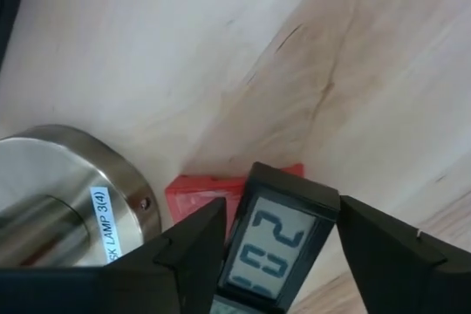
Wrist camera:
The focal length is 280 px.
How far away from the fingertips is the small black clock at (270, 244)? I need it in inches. Approximately 0.6 inches.
